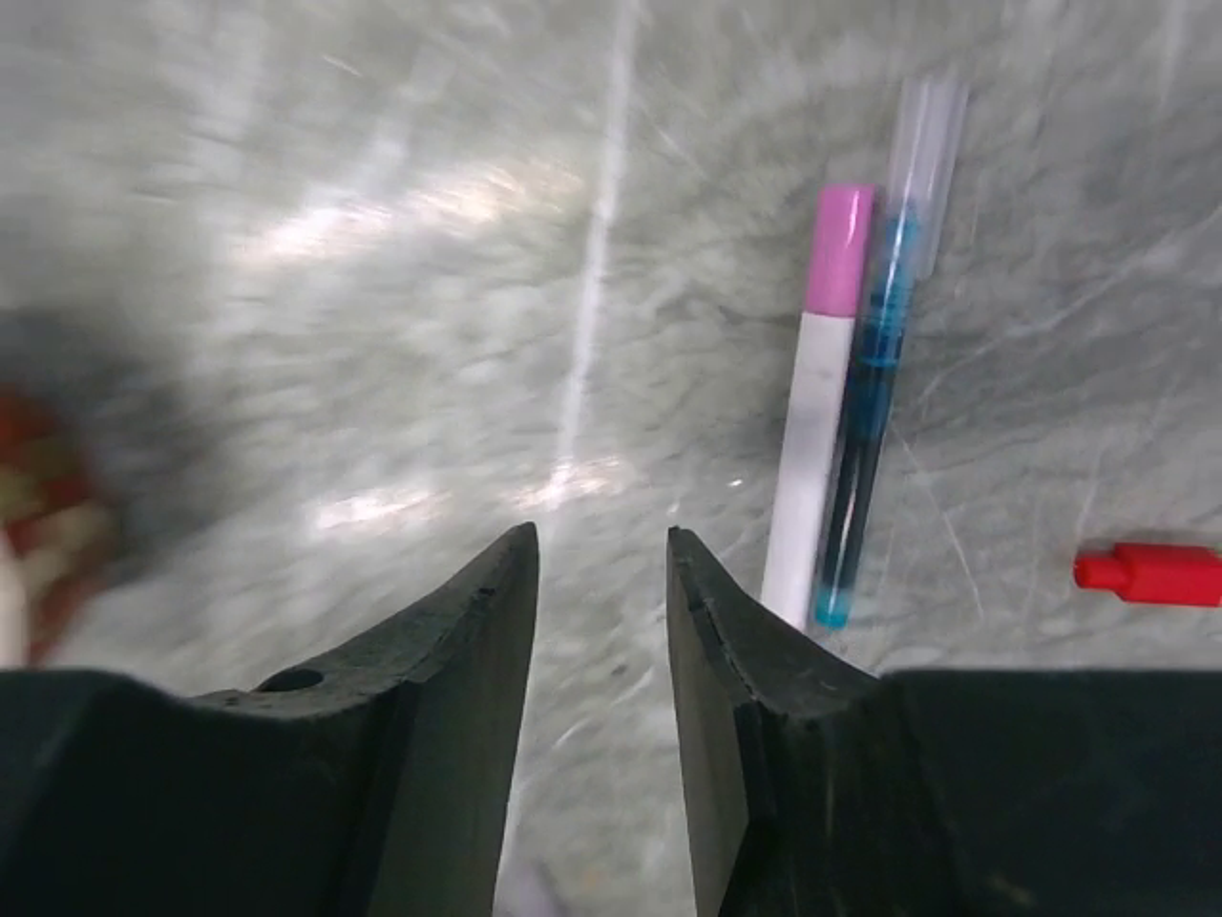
(1) How big is the pink cap along its longest side? Round it.
Solution: 3 cm
(2) distance camera the pen @ (923, 148)
Round it.
Solution: 18 cm
